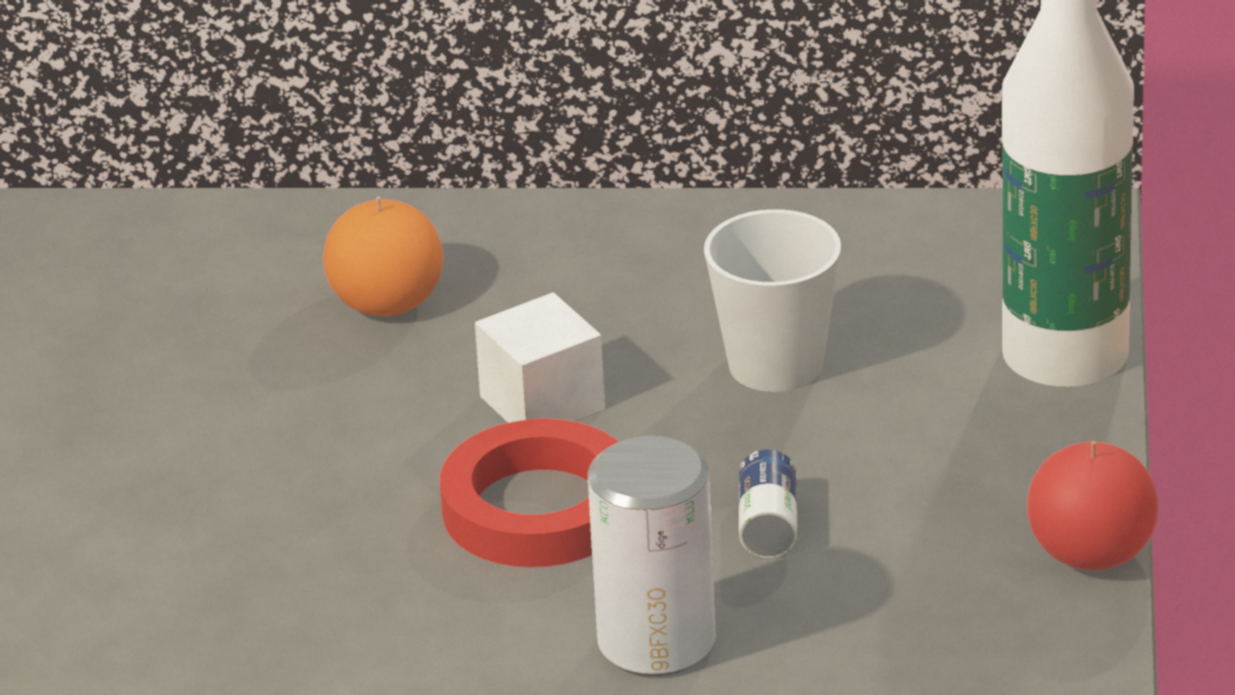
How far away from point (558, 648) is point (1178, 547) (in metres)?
1.25

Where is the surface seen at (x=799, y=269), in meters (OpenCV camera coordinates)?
(0.110, -0.047, 2.945)

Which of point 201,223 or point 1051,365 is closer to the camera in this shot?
point 1051,365

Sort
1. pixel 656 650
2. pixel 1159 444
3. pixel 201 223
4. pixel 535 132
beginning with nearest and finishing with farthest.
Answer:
pixel 656 650 < pixel 201 223 < pixel 535 132 < pixel 1159 444

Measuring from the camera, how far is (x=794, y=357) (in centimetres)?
291.1

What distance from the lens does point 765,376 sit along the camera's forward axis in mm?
2920

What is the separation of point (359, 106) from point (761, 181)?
0.955 feet

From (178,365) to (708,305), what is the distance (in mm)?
327

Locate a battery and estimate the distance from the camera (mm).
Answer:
(767, 504), 2779 mm

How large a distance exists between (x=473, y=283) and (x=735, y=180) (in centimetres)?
48.6

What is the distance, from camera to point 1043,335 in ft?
9.52

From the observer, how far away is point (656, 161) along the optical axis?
136.98 inches

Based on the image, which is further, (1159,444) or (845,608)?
(1159,444)

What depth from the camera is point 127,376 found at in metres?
2.97

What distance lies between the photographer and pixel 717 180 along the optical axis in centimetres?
348.5

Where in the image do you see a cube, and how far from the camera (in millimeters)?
(540, 362), 2874 millimeters

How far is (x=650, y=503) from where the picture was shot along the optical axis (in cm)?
263.8

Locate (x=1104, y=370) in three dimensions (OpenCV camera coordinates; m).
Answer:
(0.291, 0.014, 2.919)

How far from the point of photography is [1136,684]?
8.803 feet
